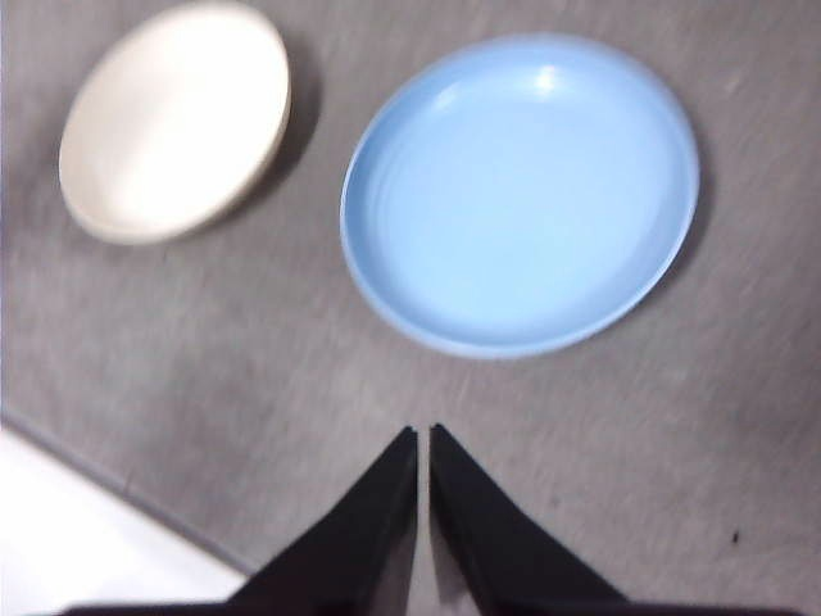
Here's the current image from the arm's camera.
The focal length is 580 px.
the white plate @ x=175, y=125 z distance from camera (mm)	453
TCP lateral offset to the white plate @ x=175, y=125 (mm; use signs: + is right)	-191
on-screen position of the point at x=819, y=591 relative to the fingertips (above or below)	below
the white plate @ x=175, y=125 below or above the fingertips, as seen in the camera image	above
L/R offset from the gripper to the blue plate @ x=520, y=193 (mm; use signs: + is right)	+60
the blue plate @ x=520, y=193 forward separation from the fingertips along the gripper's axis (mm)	246
